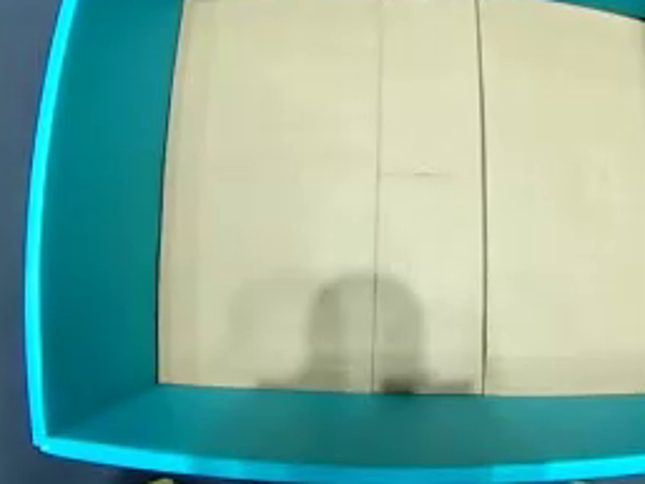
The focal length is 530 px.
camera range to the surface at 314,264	33.0 centimetres.
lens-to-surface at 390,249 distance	32.7 centimetres.
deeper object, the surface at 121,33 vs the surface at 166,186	The surface at 166,186.
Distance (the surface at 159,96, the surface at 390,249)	18.3 centimetres.
